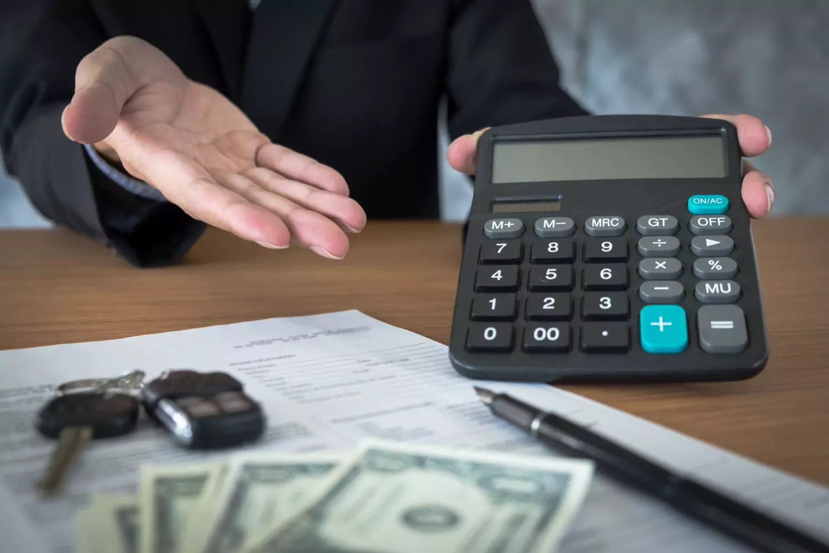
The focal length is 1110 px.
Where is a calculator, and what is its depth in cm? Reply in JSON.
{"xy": [608, 255], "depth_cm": 45.4}
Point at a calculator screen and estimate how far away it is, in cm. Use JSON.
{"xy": [608, 158], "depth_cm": 49.8}
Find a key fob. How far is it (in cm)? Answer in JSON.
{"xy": [211, 420], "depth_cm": 36.6}
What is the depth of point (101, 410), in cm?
37.7
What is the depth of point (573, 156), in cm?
50.0
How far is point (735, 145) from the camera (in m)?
0.49
